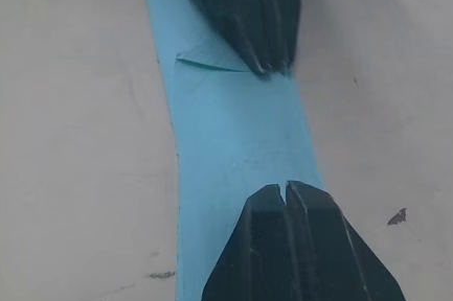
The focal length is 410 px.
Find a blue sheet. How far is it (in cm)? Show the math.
Position in the image: (240, 123)
Edges: (176, 141), (307, 128)
Span in pixels = √((307 − 176)² + (141 − 128)²) = 132 px
Physical span ≈ 3.7 cm
Distance = focal length × physical span ÷ span in pixels = 410 × 3.7 ÷ 132 = 11.5 cm
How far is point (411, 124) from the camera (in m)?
0.128
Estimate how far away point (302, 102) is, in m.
0.125
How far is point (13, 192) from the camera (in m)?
0.102
